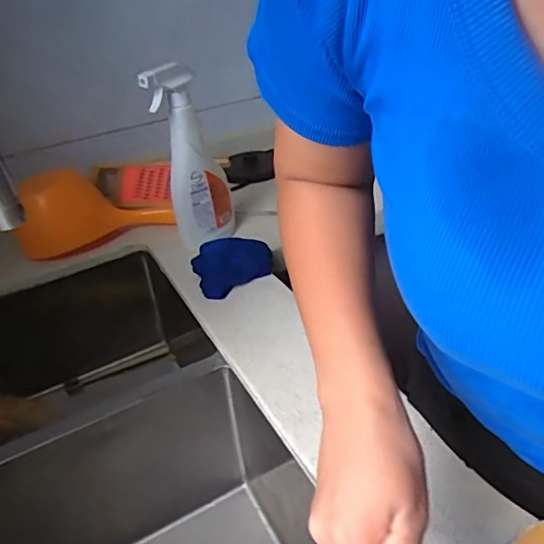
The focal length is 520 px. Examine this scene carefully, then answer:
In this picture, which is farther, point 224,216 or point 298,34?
point 224,216

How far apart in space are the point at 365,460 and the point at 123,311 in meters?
0.914

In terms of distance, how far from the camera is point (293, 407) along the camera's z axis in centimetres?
51.2

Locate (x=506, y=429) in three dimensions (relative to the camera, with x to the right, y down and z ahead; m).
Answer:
(0.157, 0.105, 0.349)

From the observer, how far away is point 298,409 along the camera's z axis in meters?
0.510

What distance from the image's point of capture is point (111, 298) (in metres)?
1.083

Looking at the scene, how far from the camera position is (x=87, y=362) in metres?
1.052

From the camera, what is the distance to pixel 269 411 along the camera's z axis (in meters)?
0.511

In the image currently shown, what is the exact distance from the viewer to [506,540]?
14.61 inches

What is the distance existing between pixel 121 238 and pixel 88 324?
288 millimetres

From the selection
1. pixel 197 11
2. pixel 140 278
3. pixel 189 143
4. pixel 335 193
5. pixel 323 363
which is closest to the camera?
pixel 323 363

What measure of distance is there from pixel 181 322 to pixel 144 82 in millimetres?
443

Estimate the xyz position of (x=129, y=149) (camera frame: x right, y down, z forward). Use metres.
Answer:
(-0.296, -0.256, 1.090)

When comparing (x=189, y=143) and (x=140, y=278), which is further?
(x=140, y=278)

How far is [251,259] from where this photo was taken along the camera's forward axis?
0.712 metres

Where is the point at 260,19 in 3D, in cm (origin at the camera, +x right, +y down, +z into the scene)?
(-0.7, -15.4, 32.0)

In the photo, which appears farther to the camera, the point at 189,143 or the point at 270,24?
the point at 189,143

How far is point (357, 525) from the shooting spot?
0.265m

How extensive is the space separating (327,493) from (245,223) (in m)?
0.610

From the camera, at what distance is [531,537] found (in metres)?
0.364

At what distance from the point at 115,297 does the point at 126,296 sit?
31 millimetres

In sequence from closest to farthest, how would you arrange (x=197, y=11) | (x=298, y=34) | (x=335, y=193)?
(x=298, y=34) < (x=335, y=193) < (x=197, y=11)

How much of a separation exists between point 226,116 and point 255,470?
27.72 inches
